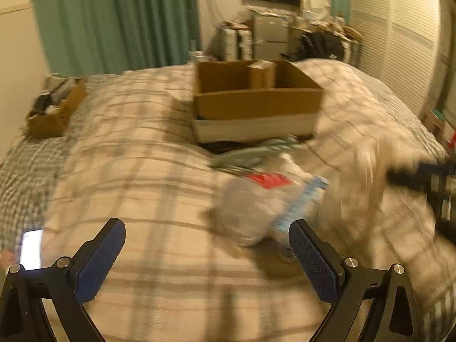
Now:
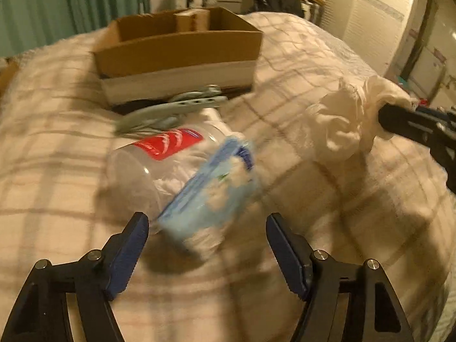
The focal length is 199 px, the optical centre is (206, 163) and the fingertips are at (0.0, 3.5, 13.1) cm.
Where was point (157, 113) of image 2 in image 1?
[249, 155]
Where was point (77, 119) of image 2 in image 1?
[174, 150]
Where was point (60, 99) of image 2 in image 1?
[153, 130]
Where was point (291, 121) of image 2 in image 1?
[349, 166]
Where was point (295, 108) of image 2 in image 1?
[351, 155]
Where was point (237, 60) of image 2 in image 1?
[304, 113]
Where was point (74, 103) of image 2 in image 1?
[167, 136]
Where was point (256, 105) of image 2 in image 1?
[319, 152]
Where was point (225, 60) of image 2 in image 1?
[294, 113]
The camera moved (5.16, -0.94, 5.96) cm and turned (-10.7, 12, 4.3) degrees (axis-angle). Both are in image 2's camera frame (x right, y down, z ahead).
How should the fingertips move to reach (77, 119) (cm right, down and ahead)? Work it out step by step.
Same point in image 1: (174, 150)
Lens distortion: too large to triangulate
Depth ≈ 20.1 cm
Right of the camera ≈ -15.6 cm
Down from the camera ≈ -5.4 cm
Offset = (right, down, depth) - fingertips = (-15.6, -5.4, 20.1) - (0.0, 3.5, 13.1) = (-15.6, -8.9, 7.0) cm
Is that point where the fingertips would close? no
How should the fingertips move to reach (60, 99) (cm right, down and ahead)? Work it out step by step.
Same point in image 1: (153, 130)
Lens distortion: too large to triangulate
Depth ≈ 22.0 cm
Right of the camera ≈ -21.0 cm
Down from the camera ≈ -9.2 cm
Offset = (right, down, depth) - fingertips = (-21.0, -9.2, 22.0) - (0.0, 3.5, 13.1) = (-21.0, -12.7, 8.9) cm
Is that point where the fingertips would close? no
